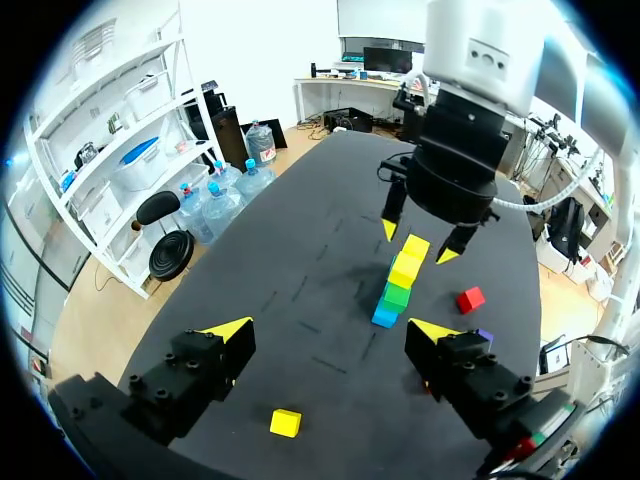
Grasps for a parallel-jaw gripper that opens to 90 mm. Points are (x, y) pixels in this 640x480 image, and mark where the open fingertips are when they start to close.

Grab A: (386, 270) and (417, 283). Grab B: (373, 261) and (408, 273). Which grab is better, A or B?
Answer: A

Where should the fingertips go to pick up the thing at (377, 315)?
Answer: [[382, 271], [418, 286]]

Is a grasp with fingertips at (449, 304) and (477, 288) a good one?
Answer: Yes

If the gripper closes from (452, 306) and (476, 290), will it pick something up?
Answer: Yes

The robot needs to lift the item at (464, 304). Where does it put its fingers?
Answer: [[464, 326], [469, 282]]

